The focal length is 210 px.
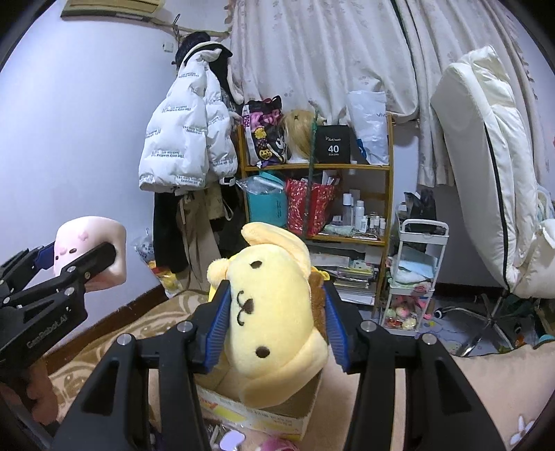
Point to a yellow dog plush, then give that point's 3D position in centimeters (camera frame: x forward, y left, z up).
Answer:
(274, 312), at (9.5, 0.1, -3.9)

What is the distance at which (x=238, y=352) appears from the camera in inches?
3.52

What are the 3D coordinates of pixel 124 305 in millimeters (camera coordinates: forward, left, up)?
(1022, 946, -463)

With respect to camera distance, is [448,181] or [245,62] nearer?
[448,181]

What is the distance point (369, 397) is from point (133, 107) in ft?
4.79

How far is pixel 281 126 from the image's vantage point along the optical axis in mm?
947

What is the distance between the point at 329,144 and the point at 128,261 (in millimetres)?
1237

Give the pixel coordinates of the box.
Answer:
(254, 415)

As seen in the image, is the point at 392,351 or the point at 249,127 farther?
the point at 249,127

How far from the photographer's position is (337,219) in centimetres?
106.7

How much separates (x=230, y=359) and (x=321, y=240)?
0.91 meters

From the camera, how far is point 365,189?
3.466 ft

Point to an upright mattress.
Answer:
(485, 167)

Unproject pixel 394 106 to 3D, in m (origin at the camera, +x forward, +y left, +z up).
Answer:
(0.765, -0.551, 0.578)

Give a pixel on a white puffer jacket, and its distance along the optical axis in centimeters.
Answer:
(183, 138), 72.9 centimeters

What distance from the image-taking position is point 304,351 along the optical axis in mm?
90

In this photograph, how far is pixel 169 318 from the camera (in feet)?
1.61

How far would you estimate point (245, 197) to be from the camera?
1012 mm

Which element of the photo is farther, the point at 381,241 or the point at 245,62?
the point at 245,62

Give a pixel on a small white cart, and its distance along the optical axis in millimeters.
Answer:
(413,274), 702 millimeters

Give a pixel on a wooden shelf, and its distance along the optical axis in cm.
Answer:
[347, 166], 82.2 cm

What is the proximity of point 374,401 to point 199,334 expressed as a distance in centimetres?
6.4

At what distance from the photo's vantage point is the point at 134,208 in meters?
1.04
